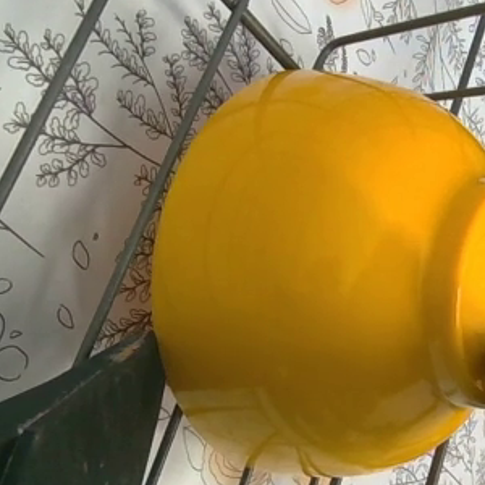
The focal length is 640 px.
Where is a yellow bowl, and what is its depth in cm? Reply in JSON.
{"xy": [348, 251], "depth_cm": 12.0}
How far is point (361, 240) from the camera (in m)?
0.120
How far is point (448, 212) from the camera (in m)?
0.126
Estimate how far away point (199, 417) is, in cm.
14.3
